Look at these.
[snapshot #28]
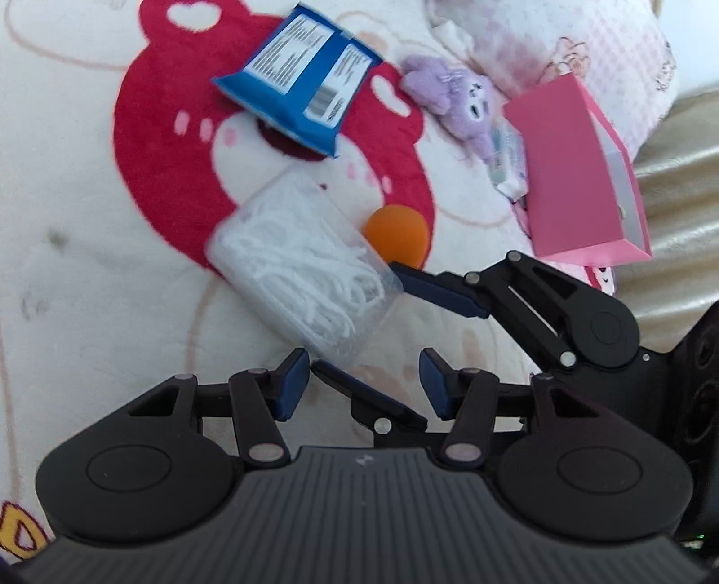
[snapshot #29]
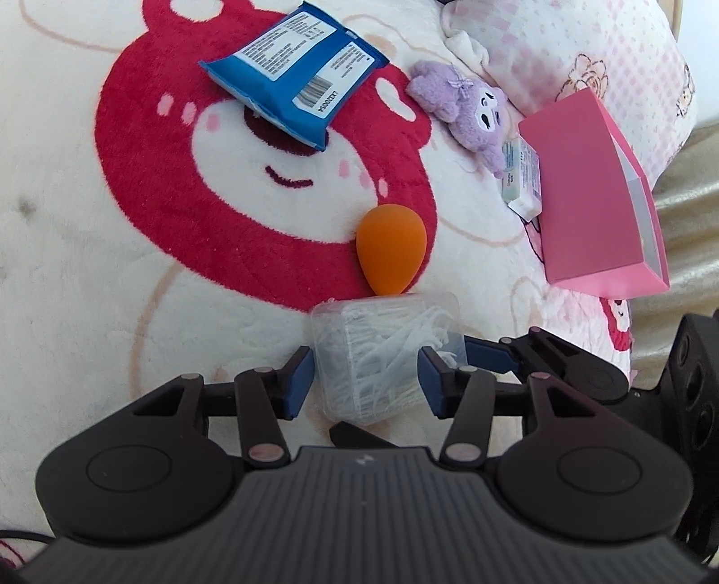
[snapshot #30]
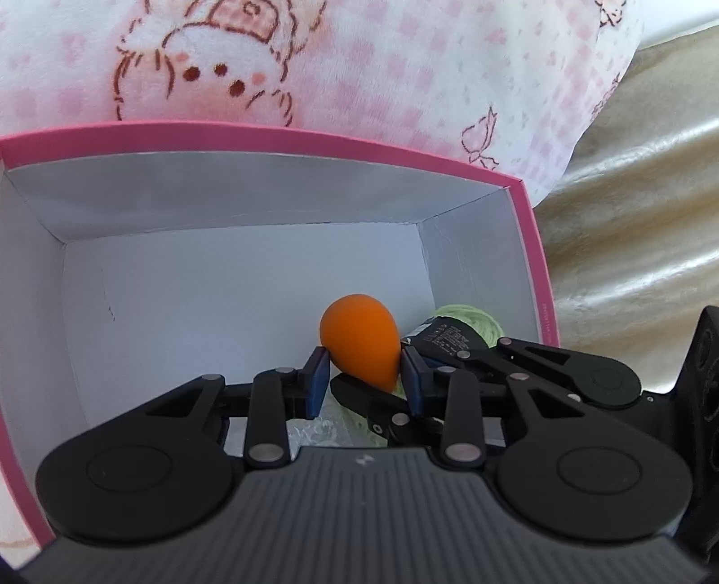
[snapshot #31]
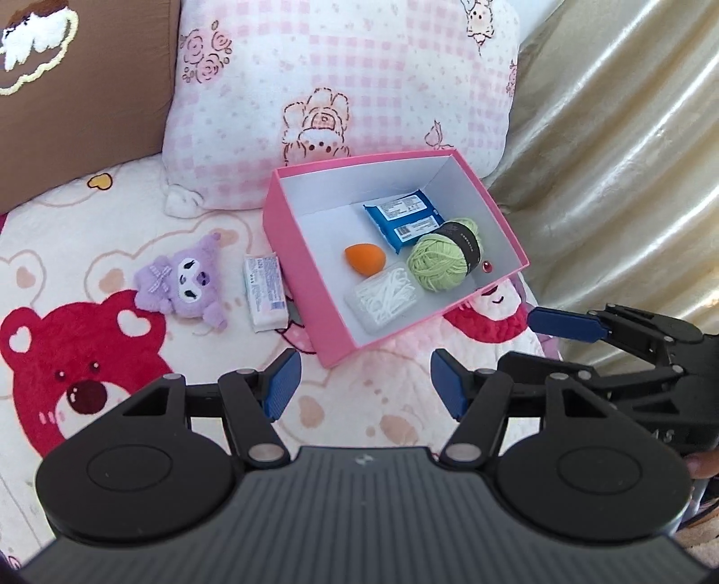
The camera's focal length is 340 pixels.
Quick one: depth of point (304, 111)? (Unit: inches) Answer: Maybe 14.3 in.
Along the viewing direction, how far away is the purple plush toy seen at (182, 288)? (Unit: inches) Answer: 12.0 in.
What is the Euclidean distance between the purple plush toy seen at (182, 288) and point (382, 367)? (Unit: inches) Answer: Best guess: 9.4 in.
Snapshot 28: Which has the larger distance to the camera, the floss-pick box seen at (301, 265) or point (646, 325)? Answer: Farther: point (646, 325)
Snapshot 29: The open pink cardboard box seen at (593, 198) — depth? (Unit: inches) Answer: Around 9.9 in.
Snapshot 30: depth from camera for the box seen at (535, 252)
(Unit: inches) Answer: About 8.0 in.
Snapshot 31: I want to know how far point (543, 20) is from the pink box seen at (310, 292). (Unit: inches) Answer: 32.8 in or so.
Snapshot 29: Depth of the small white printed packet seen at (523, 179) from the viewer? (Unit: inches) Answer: Estimated at 11.0 in.
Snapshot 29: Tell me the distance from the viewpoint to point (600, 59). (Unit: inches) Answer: Roughly 11.4 in.
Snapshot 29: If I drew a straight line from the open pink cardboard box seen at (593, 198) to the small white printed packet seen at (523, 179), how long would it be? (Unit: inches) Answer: About 2.8 in, straight-line.
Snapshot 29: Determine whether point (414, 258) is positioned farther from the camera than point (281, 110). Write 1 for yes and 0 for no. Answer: 1
